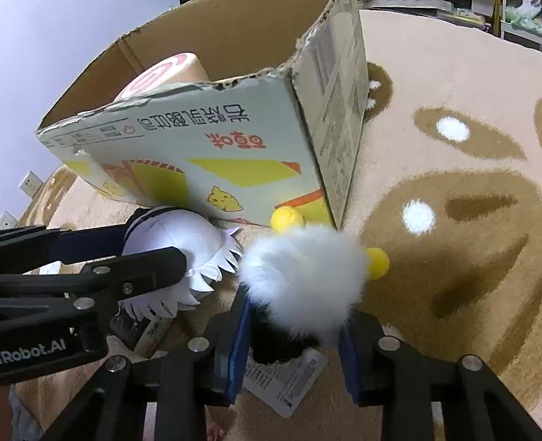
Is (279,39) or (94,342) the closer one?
(94,342)

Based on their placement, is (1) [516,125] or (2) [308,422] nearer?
(2) [308,422]

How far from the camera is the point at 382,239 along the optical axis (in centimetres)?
15.0

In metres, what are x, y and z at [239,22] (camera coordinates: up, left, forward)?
(0.160, 0.029, 0.186)

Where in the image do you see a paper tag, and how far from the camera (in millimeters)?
(285, 381), 127 millimeters

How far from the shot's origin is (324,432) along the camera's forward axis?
0.106 metres

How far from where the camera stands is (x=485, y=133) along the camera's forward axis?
0.521 ft

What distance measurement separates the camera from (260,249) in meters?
0.111

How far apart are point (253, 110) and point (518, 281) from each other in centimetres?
15.9

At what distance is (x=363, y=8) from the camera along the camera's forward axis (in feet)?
2.550

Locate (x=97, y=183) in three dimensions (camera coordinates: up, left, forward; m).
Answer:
(0.033, 0.160, 0.222)

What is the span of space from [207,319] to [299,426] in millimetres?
82

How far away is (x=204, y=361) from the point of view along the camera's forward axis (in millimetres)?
73

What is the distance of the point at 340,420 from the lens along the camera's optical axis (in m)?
0.108

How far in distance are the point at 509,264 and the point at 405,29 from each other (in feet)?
1.085

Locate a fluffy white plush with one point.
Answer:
(303, 276)

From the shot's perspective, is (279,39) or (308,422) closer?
(308,422)

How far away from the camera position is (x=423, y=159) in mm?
166

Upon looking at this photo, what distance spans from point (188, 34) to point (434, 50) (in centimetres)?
26.2
